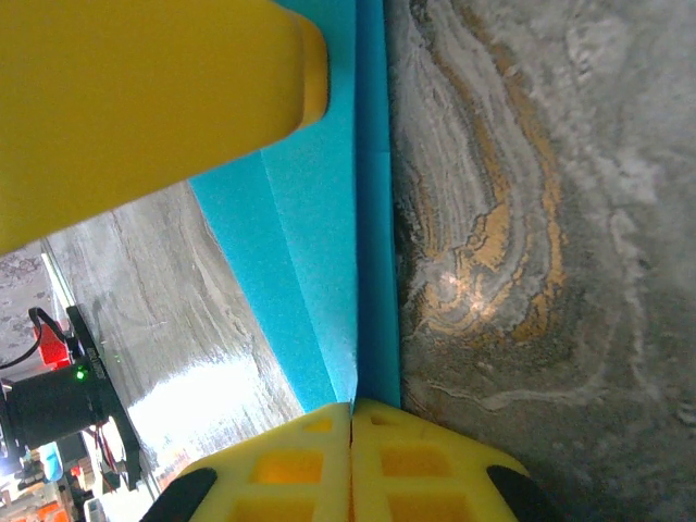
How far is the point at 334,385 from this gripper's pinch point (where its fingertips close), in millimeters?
10

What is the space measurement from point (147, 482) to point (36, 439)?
106mm

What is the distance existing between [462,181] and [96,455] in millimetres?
505

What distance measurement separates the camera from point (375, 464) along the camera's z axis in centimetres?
6.5

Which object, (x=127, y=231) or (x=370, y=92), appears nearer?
(x=370, y=92)

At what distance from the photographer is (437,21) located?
0.204 feet

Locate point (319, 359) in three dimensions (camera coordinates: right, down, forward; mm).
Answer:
(-7, 24, 102)

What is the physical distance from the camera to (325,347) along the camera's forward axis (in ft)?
0.32

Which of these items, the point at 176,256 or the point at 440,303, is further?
the point at 176,256

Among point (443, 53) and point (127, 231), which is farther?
point (127, 231)

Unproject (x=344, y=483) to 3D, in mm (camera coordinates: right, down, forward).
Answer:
(-1, 32, 60)

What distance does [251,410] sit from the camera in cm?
14.5

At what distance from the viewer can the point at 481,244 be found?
6.4 centimetres

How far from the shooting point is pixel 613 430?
2.17 inches

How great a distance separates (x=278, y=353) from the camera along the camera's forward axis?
117 mm

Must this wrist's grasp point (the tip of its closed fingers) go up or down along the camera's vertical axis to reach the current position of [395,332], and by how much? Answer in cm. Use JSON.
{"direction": "up", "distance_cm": 2.2}

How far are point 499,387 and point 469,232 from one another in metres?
0.03

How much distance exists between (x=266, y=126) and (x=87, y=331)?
0.46 m

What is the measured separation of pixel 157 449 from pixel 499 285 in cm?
29.2

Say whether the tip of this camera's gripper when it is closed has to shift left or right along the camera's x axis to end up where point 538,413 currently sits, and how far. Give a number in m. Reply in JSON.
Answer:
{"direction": "right", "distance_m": 0.027}

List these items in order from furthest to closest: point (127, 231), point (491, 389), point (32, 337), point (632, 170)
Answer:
1. point (32, 337)
2. point (127, 231)
3. point (491, 389)
4. point (632, 170)

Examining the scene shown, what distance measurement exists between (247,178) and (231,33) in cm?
6.4

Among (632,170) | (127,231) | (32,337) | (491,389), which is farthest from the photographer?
(32,337)

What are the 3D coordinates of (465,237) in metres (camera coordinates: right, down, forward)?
(0.018, -0.004, 0.066)

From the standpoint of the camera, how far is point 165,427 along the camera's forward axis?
0.25m

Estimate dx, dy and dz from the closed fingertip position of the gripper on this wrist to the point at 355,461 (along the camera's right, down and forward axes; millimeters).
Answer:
(0, -4, -27)

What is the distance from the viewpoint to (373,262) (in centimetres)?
7.8
